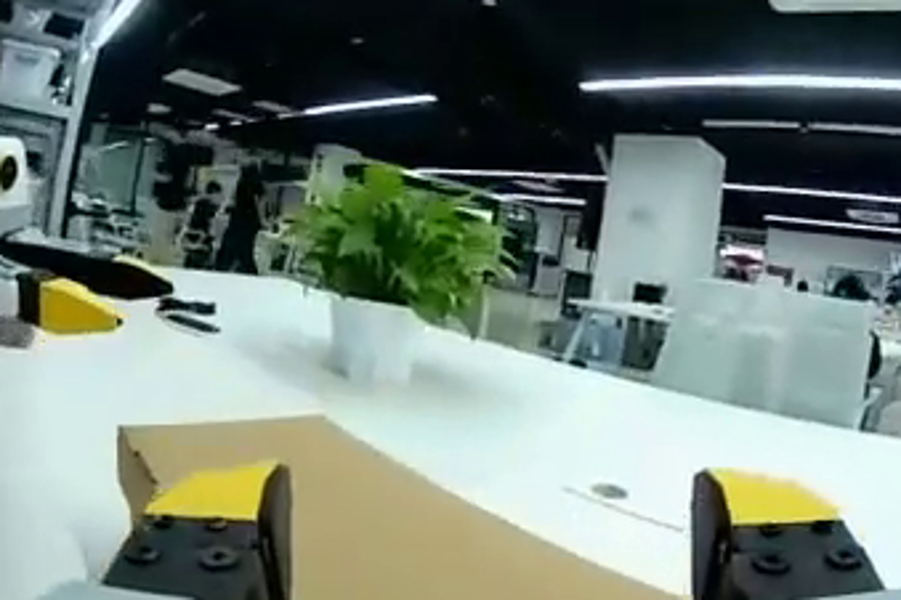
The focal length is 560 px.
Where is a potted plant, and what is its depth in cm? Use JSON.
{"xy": [402, 253], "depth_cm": 81.7}
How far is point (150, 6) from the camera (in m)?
3.808
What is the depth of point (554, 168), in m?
5.378
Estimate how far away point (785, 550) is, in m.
0.065
